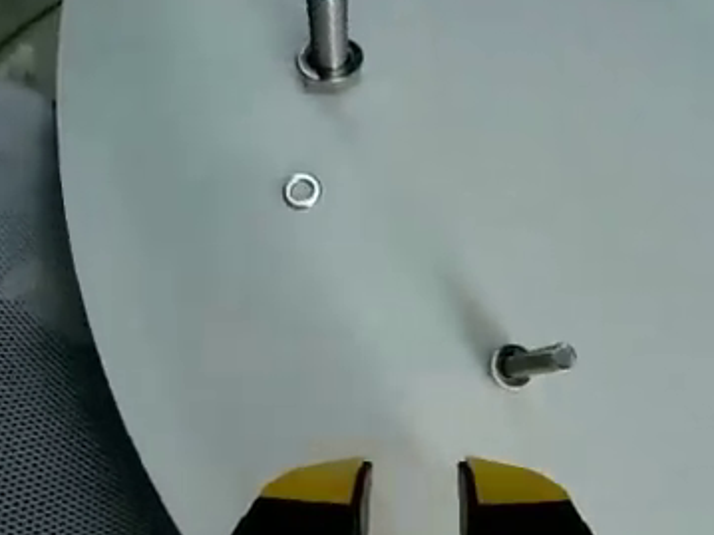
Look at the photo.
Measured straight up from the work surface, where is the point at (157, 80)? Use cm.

Its height is 0.0 centimeters.

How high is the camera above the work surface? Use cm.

It's 18.5 centimeters up.

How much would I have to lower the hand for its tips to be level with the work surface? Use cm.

I'd estimate 4.8 centimeters.

